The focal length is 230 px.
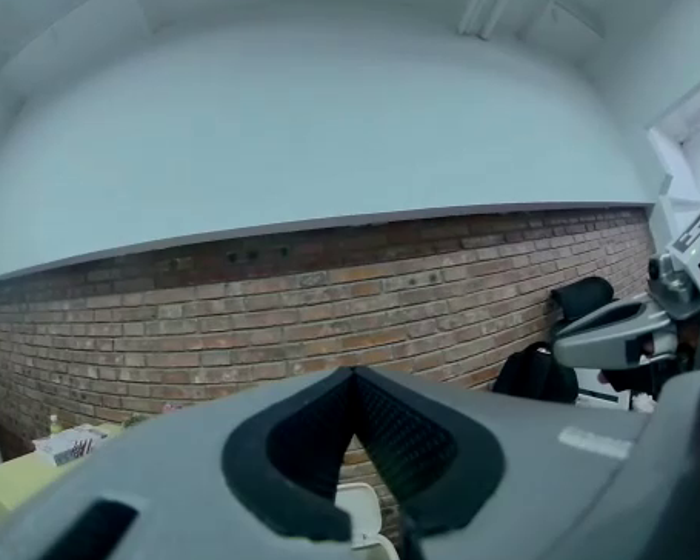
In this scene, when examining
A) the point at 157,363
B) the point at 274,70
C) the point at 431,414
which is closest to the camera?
the point at 431,414

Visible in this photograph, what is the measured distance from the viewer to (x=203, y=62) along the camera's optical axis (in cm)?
74.3

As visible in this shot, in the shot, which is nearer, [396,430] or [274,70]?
[396,430]

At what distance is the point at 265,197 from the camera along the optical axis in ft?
2.253

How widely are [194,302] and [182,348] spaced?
175 millimetres

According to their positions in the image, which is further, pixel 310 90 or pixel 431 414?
pixel 310 90

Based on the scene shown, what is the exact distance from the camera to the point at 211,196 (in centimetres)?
66.7

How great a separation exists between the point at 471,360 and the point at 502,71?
5.433 ft

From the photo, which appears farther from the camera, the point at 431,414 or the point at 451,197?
the point at 451,197

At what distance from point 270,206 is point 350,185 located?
0.885 ft

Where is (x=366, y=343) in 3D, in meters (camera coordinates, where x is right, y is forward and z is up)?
(0.059, 0.798, -0.222)

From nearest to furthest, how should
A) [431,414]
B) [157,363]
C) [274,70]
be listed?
[431,414] → [157,363] → [274,70]

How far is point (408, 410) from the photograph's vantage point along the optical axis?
7.4cm

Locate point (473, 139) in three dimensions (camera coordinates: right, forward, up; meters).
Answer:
(0.531, 0.822, 0.589)

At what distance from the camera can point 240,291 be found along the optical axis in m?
0.775

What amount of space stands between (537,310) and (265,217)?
3.868ft

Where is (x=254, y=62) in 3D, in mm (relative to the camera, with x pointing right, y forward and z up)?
(-444, 767, 1007)

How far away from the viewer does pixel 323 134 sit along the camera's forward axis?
74.3cm

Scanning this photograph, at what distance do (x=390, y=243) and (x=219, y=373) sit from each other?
0.773 meters

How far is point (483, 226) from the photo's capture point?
36.27 inches

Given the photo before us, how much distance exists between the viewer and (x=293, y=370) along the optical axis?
757 mm

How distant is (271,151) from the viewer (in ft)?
2.335

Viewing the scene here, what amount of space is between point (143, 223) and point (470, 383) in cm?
132.0
